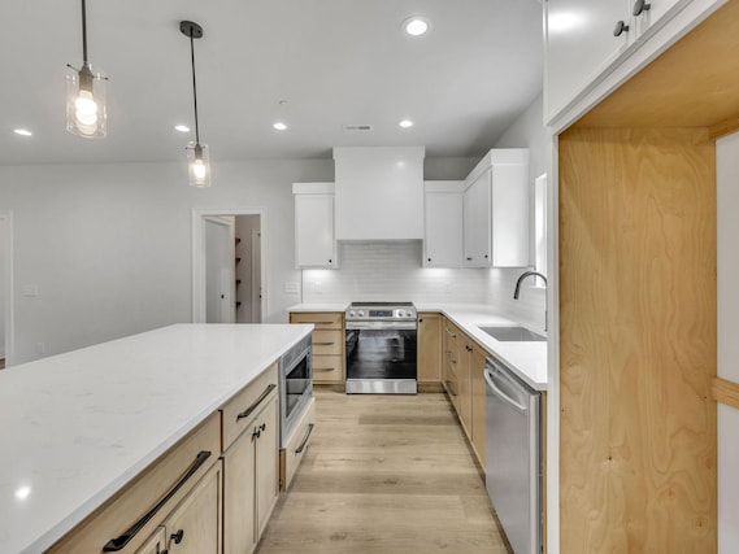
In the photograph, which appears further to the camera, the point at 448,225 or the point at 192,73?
the point at 448,225

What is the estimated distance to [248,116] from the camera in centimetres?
308

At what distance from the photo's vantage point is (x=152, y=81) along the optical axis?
8.28 feet

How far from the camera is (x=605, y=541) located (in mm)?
1135

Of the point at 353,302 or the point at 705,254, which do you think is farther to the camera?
the point at 353,302

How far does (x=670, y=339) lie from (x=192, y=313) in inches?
185

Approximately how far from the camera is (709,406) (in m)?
1.11

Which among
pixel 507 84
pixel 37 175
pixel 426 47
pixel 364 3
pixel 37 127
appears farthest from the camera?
pixel 37 175

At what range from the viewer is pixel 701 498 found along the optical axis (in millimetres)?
1110

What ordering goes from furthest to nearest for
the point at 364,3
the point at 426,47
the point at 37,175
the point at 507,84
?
the point at 37,175
the point at 507,84
the point at 426,47
the point at 364,3

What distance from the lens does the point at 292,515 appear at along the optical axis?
72.9 inches

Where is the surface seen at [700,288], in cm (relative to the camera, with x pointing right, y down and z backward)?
(113, 4, -111)

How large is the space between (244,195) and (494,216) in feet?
10.1

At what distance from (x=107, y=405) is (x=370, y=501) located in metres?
1.50

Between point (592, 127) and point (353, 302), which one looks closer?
point (592, 127)

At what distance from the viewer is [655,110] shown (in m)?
1.01

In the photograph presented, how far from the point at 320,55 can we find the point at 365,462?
106 inches

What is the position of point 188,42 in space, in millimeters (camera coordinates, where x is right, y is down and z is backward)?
(-1072, -1405, -2085)

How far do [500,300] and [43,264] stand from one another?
564 centimetres

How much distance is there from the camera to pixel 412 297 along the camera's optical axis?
4.21 metres

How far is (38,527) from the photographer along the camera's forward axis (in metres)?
0.56

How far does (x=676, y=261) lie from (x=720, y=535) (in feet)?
3.08

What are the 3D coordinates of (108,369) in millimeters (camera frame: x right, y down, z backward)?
(-1037, 368, -1408)
